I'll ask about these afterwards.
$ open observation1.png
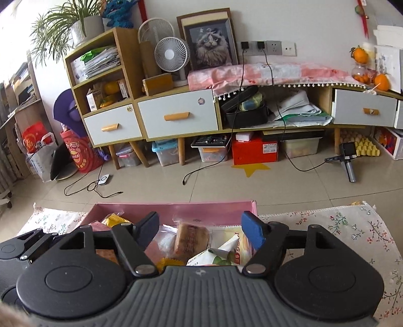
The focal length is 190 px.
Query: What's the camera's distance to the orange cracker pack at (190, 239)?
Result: 215 mm or so.
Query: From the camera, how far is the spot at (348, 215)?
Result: Its depth is about 211 mm.
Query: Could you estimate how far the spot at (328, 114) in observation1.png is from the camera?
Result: Estimated at 693 mm.
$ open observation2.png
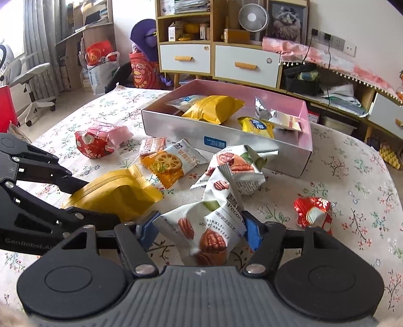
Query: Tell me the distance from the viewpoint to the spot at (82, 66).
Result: Estimated at 1372 mm.
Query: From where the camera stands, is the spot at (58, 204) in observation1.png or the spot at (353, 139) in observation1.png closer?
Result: The spot at (353, 139) in observation1.png.
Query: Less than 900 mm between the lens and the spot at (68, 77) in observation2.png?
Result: No
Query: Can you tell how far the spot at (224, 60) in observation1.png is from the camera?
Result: 878 mm from the camera.
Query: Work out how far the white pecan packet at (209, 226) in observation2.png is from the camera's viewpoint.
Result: 117 mm.
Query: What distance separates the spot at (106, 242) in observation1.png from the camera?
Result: Estimated at 80 mm.
